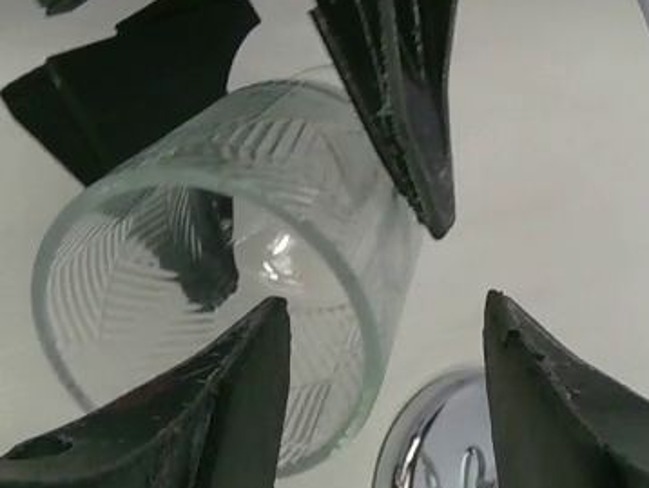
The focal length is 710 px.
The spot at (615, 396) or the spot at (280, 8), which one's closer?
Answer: spot at (615, 396)
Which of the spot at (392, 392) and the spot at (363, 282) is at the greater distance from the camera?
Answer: spot at (392, 392)
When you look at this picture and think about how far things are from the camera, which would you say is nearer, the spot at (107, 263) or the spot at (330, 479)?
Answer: spot at (107, 263)
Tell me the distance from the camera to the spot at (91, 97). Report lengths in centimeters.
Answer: 19.0
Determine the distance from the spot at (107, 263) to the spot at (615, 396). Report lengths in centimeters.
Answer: 11.0
